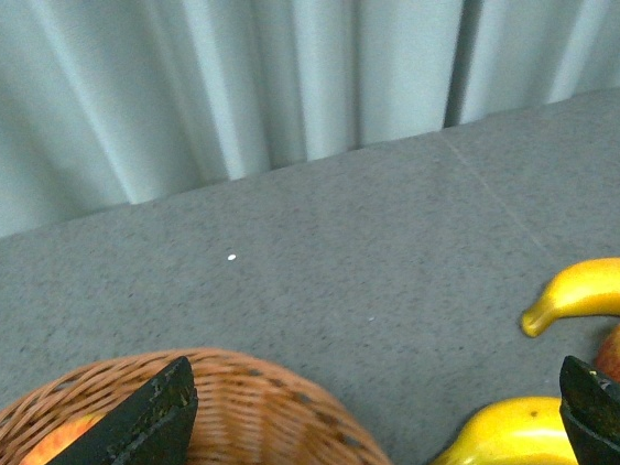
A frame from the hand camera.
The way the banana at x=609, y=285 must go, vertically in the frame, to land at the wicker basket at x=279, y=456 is down.
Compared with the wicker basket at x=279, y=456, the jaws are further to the right in the image.
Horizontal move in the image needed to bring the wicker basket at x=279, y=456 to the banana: right.
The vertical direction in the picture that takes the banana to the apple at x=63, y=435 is down.
